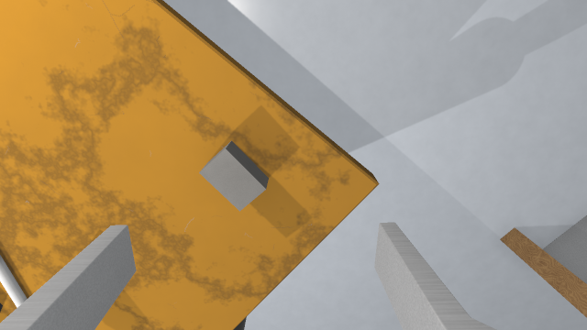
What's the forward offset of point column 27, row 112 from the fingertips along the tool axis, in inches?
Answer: 7 inches.
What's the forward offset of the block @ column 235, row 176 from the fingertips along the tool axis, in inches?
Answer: 5 inches.
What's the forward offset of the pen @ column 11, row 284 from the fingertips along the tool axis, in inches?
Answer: 7 inches.
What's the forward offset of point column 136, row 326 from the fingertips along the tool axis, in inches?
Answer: 7 inches.
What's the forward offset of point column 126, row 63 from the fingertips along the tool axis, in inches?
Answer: 6 inches.
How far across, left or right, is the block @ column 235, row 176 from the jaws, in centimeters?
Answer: 3 centimeters to the left.
